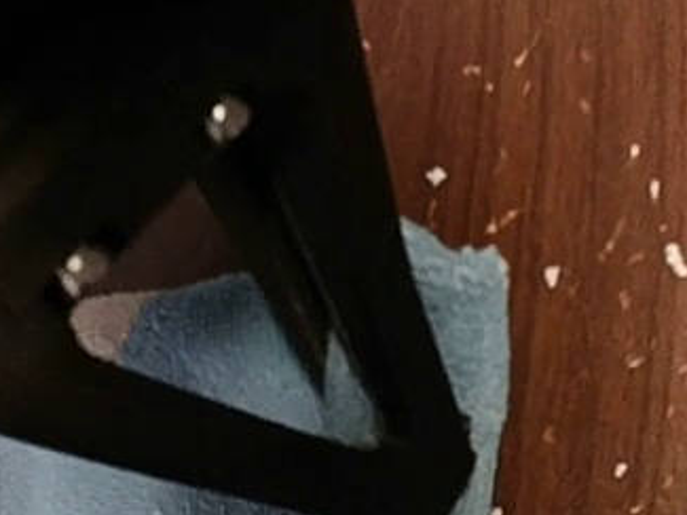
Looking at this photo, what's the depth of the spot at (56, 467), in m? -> 0.13 meters from the camera.
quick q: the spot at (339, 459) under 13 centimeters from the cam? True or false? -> True.
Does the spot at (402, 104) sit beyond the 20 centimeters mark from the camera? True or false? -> False.
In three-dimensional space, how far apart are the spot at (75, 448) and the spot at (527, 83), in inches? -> approx 4 inches
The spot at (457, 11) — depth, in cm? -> Roughly 14 centimeters.
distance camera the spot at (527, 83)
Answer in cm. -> About 13 centimeters.
